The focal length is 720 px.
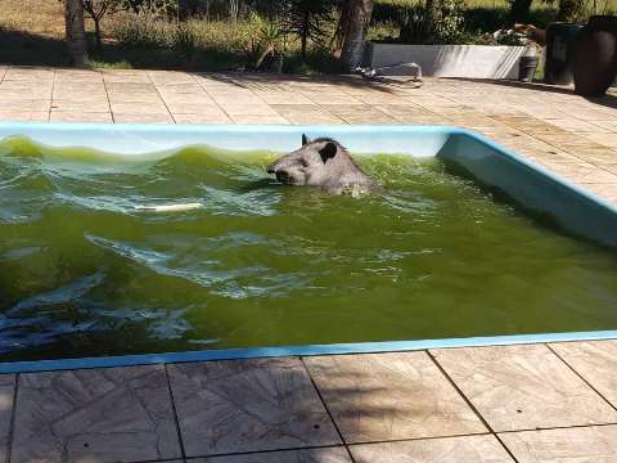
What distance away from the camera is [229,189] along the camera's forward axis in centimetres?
796

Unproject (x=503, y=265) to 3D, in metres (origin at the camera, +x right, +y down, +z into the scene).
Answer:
(1.78, 0.31, 6.69)

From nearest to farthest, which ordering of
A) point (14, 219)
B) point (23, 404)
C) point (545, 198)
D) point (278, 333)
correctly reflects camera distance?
point (23, 404)
point (278, 333)
point (14, 219)
point (545, 198)

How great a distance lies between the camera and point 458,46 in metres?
15.4

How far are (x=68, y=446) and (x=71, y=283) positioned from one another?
2.60 m

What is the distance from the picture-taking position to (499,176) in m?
9.04

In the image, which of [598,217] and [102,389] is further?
[598,217]

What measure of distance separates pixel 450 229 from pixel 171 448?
482 cm

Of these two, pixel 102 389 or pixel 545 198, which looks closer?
pixel 102 389

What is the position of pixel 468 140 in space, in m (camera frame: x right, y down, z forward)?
(2.15, -1.22, 9.84)

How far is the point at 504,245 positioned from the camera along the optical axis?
722 cm

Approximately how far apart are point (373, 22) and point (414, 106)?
10.6 m

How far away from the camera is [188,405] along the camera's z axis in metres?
3.55

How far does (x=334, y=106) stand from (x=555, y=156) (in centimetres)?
347

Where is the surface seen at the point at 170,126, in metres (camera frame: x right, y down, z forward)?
(-1.72, -1.31, 8.90)

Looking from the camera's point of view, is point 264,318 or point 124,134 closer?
point 264,318

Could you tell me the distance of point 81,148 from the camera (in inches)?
338

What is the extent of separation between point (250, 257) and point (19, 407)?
10.3ft

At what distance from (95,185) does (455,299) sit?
4.07 meters

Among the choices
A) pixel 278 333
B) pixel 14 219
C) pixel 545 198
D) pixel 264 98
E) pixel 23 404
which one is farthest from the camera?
pixel 264 98

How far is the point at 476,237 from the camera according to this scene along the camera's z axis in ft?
24.1

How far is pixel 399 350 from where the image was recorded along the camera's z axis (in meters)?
4.33

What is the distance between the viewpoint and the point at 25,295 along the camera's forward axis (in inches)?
209
